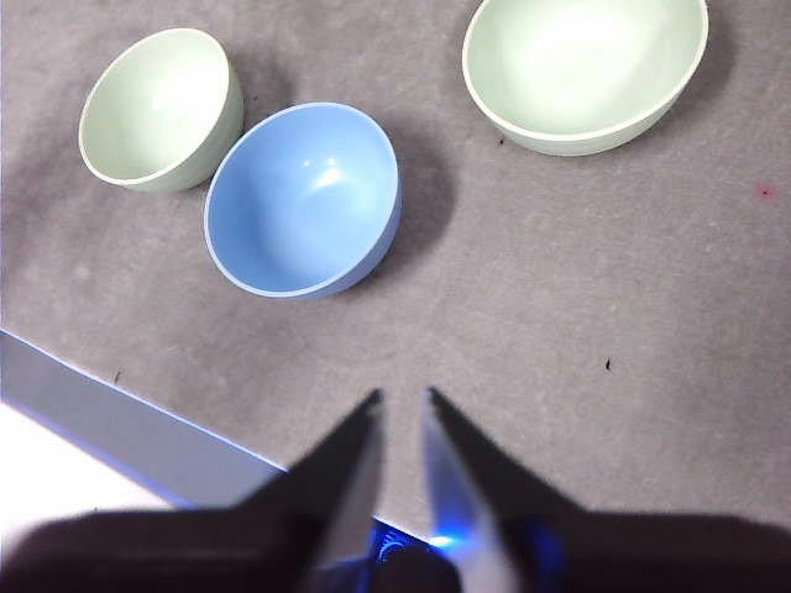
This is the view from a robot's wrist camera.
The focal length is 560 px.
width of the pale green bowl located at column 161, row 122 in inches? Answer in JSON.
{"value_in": 5.2}

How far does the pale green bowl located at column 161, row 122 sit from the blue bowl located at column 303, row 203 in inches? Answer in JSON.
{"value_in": 6.5}

